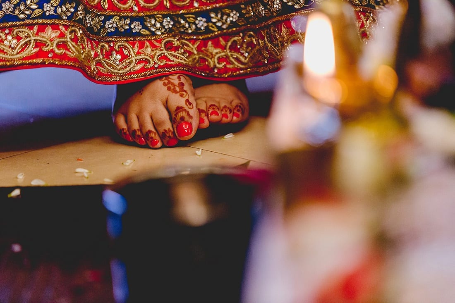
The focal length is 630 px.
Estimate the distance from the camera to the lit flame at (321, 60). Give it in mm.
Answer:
310 millimeters
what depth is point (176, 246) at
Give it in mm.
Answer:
307 millimeters
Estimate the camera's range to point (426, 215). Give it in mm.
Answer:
291 millimeters
